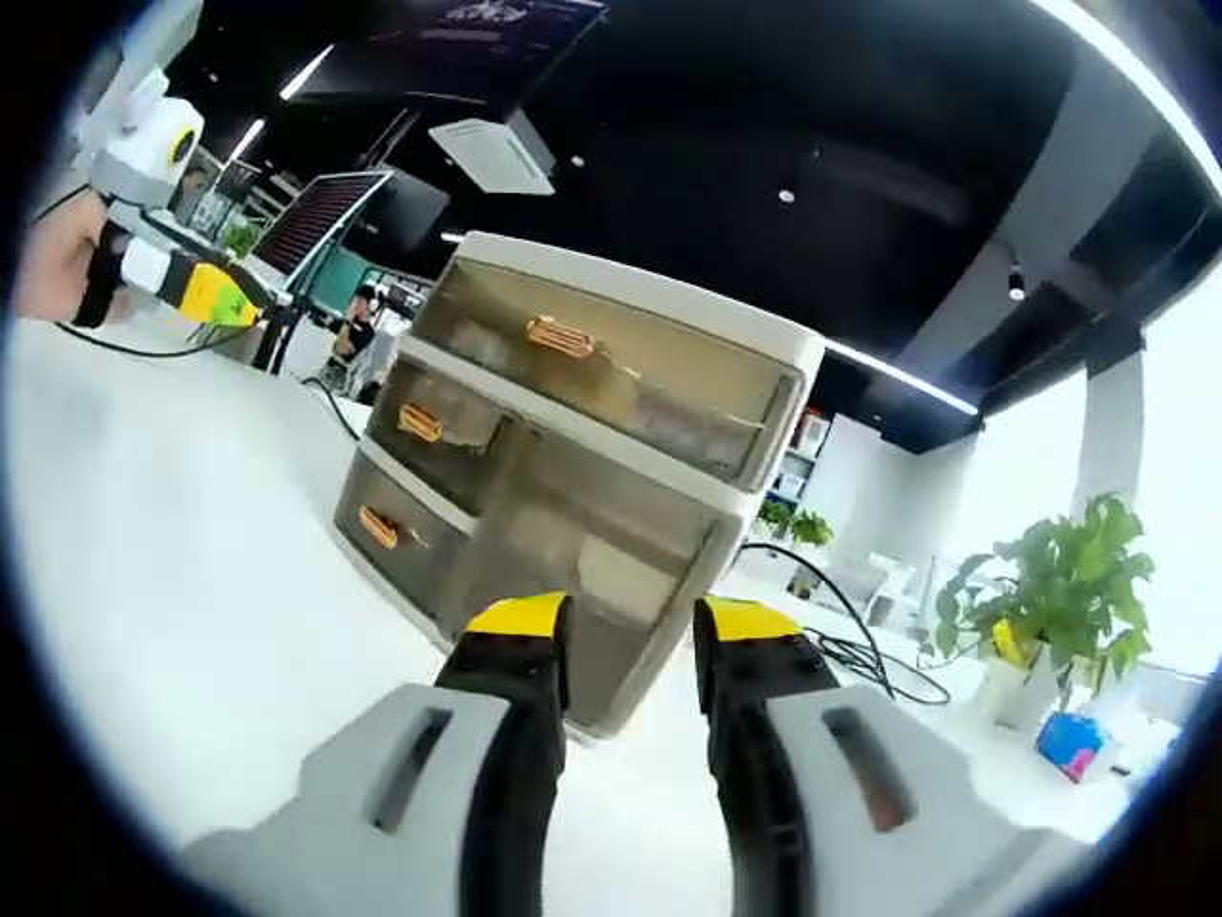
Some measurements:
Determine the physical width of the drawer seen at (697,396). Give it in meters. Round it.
0.05
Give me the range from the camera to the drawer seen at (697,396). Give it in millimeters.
171
